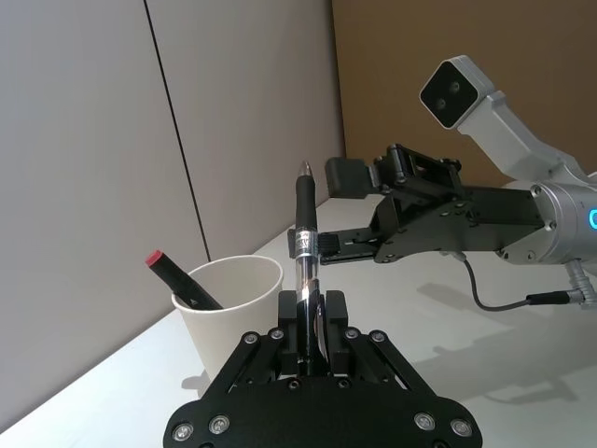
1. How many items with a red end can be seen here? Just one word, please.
One
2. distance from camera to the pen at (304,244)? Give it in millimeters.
Its depth is about 190 mm.
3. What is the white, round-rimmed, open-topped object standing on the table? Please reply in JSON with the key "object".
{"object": "cup"}
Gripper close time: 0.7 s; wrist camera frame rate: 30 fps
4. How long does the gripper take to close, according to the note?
The gripper takes 0.7 s to close.
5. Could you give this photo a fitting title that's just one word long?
Handover
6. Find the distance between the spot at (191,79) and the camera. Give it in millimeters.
Looks like 481 mm.
